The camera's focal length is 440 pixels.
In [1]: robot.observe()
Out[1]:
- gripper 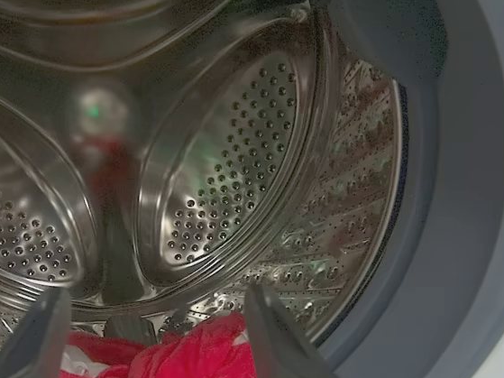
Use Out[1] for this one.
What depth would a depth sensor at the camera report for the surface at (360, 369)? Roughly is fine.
10 in
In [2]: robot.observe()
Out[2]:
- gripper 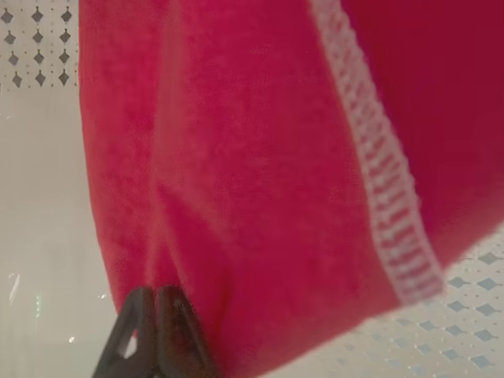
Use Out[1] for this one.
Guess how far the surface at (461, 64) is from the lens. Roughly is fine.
7 in
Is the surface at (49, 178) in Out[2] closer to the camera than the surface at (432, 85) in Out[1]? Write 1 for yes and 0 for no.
0
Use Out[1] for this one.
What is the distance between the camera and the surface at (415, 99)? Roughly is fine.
8 in
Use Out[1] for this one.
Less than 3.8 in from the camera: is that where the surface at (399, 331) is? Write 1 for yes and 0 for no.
0
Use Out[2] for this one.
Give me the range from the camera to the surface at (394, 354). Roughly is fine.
8 in
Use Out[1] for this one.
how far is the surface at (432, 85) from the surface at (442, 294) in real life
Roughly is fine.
4 in
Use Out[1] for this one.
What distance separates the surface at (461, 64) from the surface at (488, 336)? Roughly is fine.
5 in
